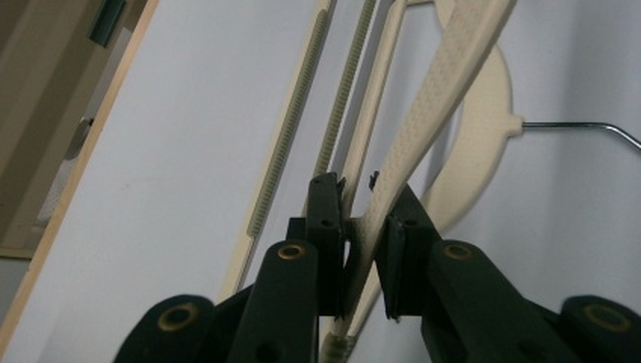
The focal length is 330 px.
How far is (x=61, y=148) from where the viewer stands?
3.872 ft

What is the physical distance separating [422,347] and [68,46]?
1.512 m

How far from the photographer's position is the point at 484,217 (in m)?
0.130

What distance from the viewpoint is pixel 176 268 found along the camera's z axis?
0.713ft

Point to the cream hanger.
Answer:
(424, 129)

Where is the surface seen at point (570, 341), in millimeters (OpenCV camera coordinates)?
(41, 26, 54)

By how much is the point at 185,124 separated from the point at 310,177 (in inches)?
5.52

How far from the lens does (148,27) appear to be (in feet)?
1.191

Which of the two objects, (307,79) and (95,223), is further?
(95,223)

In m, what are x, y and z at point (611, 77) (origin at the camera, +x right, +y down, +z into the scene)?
(0.108, -0.039, 0.121)

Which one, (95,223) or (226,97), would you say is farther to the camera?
(95,223)

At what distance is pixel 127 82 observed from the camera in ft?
1.145

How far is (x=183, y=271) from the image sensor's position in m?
0.212

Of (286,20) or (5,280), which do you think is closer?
(286,20)

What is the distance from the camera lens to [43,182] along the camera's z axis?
1146mm

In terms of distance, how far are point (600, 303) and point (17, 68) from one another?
1.498 metres

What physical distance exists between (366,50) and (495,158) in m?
0.096

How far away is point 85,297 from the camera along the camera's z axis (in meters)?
0.265
